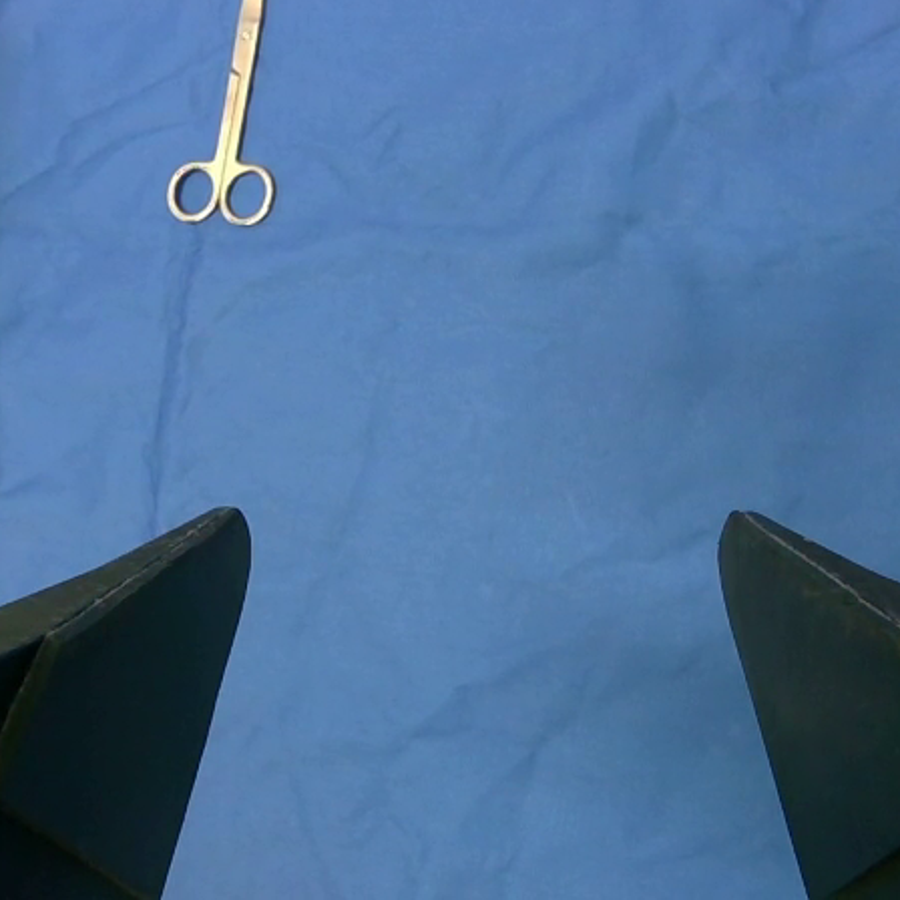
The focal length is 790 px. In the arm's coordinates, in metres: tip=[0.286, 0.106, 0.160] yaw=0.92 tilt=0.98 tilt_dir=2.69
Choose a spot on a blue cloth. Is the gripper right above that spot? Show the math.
Blue cloth: at (659, 236)
Spot straight below the gripper: (588, 499)
Offset right in the picture ≈ 0.028 m
Offset up in the picture ≈ 0.100 m
Picture right, in the arm's axes = (cos(yaw), sin(yaw)) = (cos(0.92), sin(0.92)) = (0.606, 0.796)
Picture up, in the arm's axes = (-sin(yaw), cos(yaw)) = (-0.796, 0.606)
Move = offset right × picture right + offset up × picture up = 0.028 × (0.606, 0.796) + 0.100 × (-0.796, 0.606) = (-0.063, 0.083) m
Target = tip + move = (0.286, 0.106) + (-0.063, 0.083) = (0.223, 0.189) m
Distance to move = √((-0.063)² + 0.083²) = 0.104 m
Lined up (within 0.02 m)? 0.104 ≥ 0.02, so no
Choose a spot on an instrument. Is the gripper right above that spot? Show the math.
Instrument: at (221, 167)
Spot straight below the gripper: (588, 499)
Offset right in the picture ≈ -0.164 m
Offset up in the picture ≈ 0.146 m
Picture right, in the arm's axes = (cos(yaw), sin(yaw)) = (cos(0.92), sin(0.92)) = (0.606, 0.796)
Picture up, in the arm's axes = (-sin(yaw), cos(yaw)) = (-0.796, 0.606)
Move = offset right × picture right + offset up × picture up = -0.164 × (0.606, 0.796) + 0.146 × (-0.796, 0.606) = (-0.216, -0.042) m
Target = tip + move = (0.286, 0.106) + (-0.216, -0.042) = (0.070, 0.064) m
Distance to move = √((-0.216)² + (-0.042)²) = 0.220 m
Lined up (within 0.02 m)? 0.220 ≥ 0.02, so no
